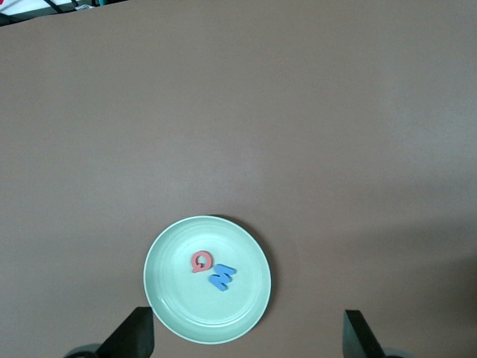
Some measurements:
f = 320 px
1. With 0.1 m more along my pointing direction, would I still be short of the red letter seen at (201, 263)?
Yes
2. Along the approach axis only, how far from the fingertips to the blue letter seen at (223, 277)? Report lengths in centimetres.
33.2 cm
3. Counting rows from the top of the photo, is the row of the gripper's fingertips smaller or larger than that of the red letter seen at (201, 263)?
Larger
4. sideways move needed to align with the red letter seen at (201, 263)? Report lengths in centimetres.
9.7 cm left
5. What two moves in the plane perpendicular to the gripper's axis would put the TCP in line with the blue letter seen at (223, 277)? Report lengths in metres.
0.061 m left / 0.081 m down
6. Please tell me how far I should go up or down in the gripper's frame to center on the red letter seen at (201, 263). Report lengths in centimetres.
6.1 cm down
